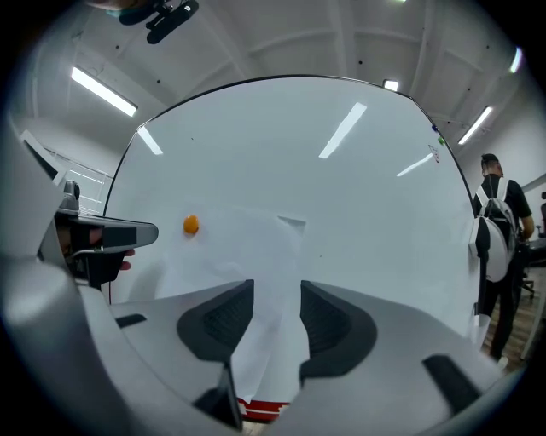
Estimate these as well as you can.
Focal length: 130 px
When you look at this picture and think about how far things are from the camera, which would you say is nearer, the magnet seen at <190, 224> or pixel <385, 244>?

pixel <385, 244>

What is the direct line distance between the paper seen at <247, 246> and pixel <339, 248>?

124 mm

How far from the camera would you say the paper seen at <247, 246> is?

171 mm

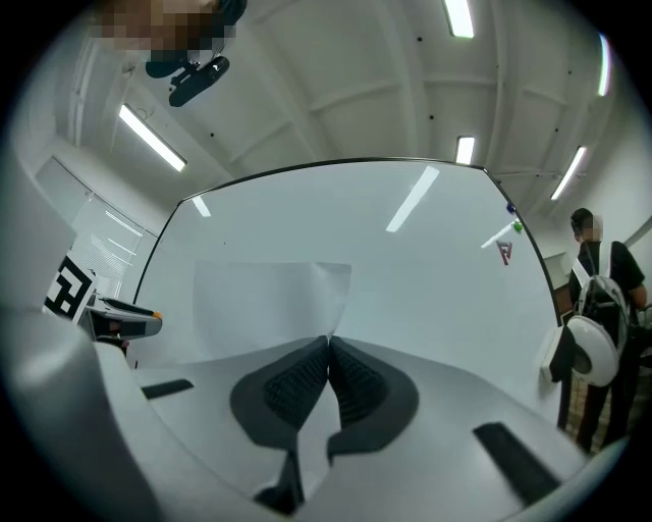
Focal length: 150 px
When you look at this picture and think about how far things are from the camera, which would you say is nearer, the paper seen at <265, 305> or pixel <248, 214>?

the paper seen at <265, 305>

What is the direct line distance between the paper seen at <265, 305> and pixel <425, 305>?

240 mm

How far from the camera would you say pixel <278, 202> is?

374 mm

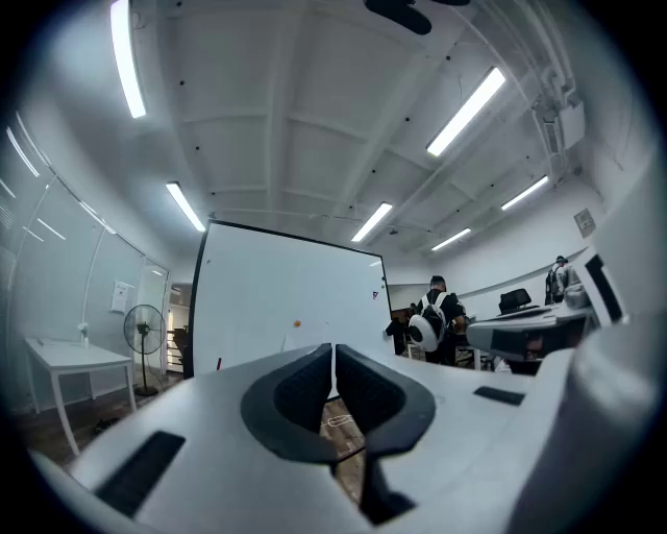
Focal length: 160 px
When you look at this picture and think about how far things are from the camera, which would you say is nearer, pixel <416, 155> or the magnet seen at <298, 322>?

the magnet seen at <298, 322>

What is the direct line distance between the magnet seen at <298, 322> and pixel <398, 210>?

3901 mm

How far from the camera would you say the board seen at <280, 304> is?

745 mm

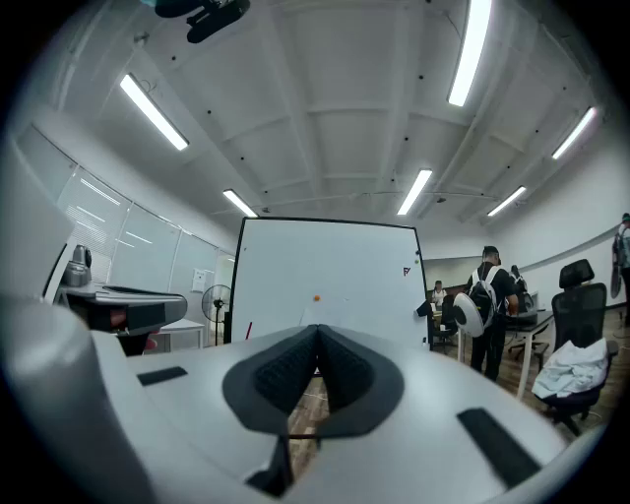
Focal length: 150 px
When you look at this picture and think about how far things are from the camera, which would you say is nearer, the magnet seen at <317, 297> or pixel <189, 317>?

the magnet seen at <317, 297>

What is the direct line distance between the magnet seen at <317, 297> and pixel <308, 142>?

2741 mm

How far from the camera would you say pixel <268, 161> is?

2883 mm

